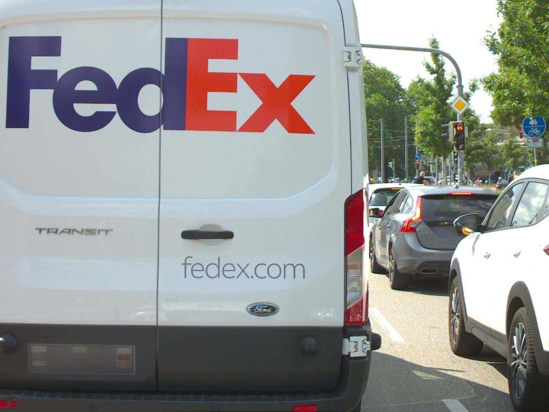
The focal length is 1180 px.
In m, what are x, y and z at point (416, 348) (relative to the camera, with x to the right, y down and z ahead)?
(1.31, 1.30, 10.86)

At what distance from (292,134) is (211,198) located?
18.4 inches

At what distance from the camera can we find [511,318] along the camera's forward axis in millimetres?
8357

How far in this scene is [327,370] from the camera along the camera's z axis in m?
5.25

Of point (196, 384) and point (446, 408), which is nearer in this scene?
point (196, 384)

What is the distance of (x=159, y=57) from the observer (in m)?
5.37

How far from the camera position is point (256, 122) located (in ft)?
17.6

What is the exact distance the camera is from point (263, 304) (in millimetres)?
5257

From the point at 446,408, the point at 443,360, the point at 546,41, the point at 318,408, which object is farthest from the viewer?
the point at 546,41

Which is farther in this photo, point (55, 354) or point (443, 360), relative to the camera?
point (443, 360)

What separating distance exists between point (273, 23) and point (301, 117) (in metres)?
0.45

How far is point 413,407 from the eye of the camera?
317 inches

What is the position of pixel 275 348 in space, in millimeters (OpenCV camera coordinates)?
(4, 629, 5230)

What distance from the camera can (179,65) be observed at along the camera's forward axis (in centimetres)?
535

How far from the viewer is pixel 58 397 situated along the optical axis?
5.19 metres

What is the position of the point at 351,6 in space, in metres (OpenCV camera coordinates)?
(0.36, -0.92, 5.45)

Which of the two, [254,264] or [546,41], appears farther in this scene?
[546,41]

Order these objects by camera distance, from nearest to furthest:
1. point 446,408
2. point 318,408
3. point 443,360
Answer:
point 318,408 → point 446,408 → point 443,360

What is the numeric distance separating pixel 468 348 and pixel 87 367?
5.49 metres

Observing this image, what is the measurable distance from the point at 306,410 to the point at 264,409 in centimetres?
21

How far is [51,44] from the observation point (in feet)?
17.7

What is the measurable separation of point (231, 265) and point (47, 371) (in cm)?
98

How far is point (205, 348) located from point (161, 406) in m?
0.33
